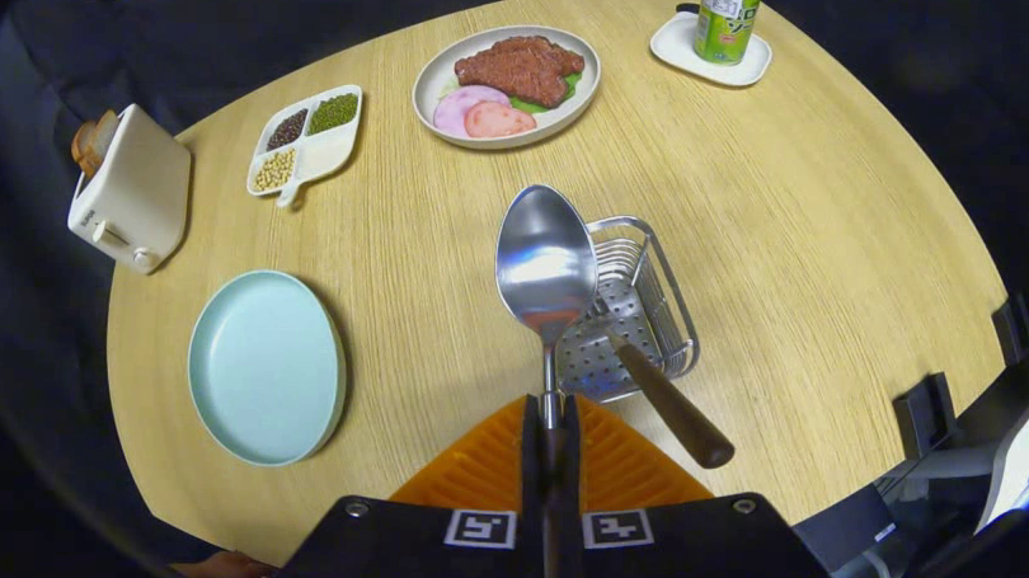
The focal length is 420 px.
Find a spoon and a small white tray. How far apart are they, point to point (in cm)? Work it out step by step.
Spoon: at (545, 245), depth ≈ 16.7 cm
Small white tray: at (675, 36), depth ≈ 44.3 cm
Gap across the image ≈ 32.1 cm
Depth gap = 44.3 - 16.7 = 27.6 cm
Distance = √(gap across the image² + depth gap²) = √(32.1² + 27.6²) = 42.3 cm
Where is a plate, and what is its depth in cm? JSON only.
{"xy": [263, 353], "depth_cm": 31.2}
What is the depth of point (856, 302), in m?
0.281
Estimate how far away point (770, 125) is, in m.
0.370
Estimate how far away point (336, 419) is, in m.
0.268
